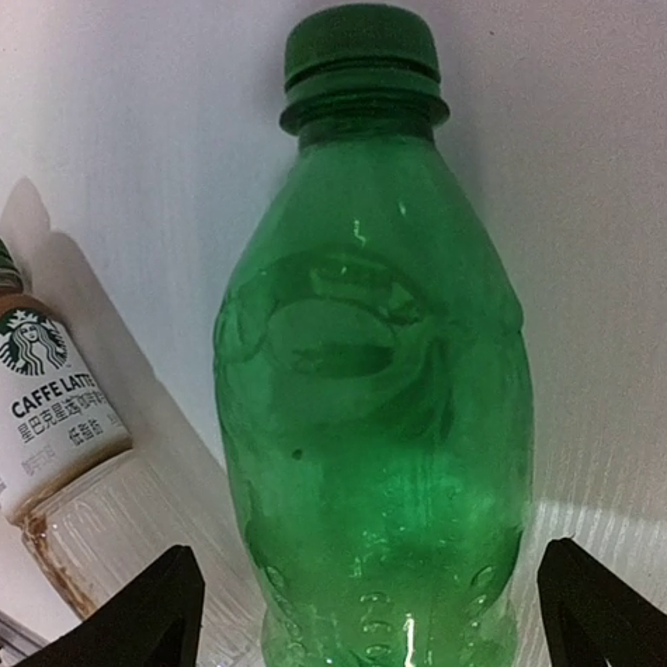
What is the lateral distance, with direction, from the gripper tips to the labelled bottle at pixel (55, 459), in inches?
Left 3.4 in
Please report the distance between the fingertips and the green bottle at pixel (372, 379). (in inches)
2.0 in
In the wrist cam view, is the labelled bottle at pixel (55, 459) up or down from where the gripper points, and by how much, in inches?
Up 0.3 in
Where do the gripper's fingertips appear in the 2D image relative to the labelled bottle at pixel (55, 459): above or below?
Below
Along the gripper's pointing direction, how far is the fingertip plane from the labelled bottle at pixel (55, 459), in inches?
0.9 in
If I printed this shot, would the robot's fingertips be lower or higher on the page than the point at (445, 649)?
Higher
